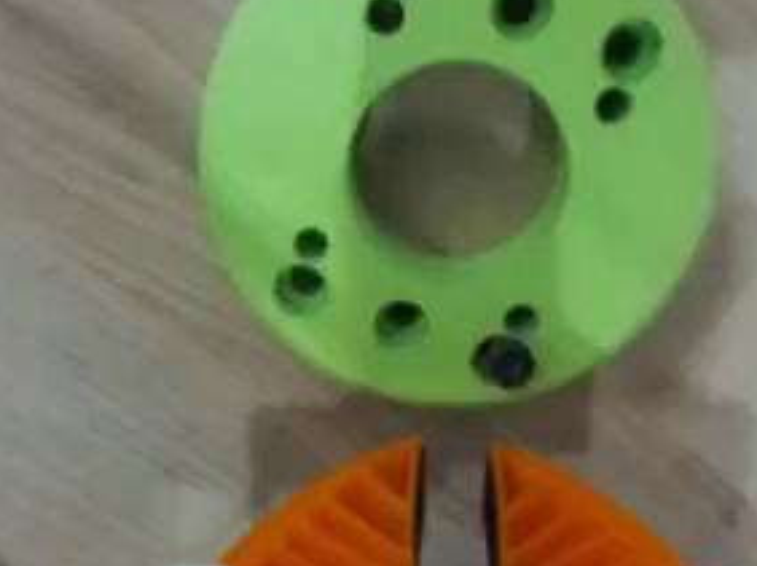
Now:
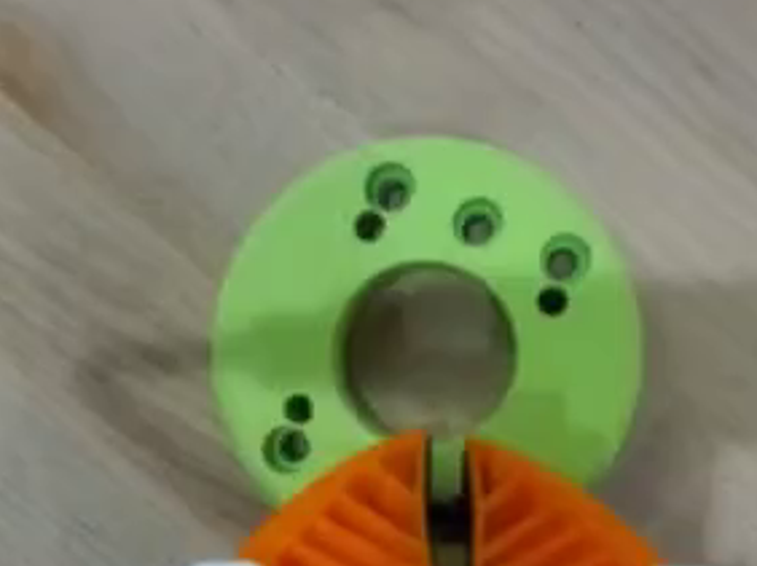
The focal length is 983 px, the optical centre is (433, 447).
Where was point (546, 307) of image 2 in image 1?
[604, 112]
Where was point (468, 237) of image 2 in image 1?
[507, 16]
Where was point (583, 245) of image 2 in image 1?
[653, 31]
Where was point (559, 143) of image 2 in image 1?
out of view
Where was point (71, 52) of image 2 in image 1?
out of view
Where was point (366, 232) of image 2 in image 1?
[381, 21]
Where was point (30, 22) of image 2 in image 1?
out of view
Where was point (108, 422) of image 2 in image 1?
[82, 244]
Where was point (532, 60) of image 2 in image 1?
out of view
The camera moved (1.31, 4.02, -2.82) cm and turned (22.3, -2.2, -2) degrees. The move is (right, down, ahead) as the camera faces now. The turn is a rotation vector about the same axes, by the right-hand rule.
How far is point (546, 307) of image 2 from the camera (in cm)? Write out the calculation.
In image 1: (604, 112)
Lens distortion: small
With the camera's turn undone = (604, 112) rotated by (-22.3, 2.2, 2) degrees = (638, 512)
Disparity in y = 512 - 307 = 205 px
Pixels from centre = 512 - 447 = 65 px
Depth = (focal length * move down - pixels from centre * move ahead) / disparity = (983 * 4.02 - 65 * (-2.82)) / 205 = (3951.66 - (-183.3)) / 205 = 4134.96 / 205 = 20.2 cm
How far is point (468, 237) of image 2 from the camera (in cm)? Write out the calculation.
In image 1: (507, 16)
Lens distortion: small
With the camera's turn undone = (507, 16) rotated by (-22.3, 2.2, 2) degrees = (545, 426)
Disparity in y = 426 - 237 = 189 px
Pixels from centre = 426 - 447 = -21 px
Depth = (focal length * move down - pixels from centre * move ahead) / disparity = (983 * 4.02 - (-21) * (-2.82)) / 189 = (3951.66 - 59.22) / 189 = 3892.44 / 189 = 20.6 cm
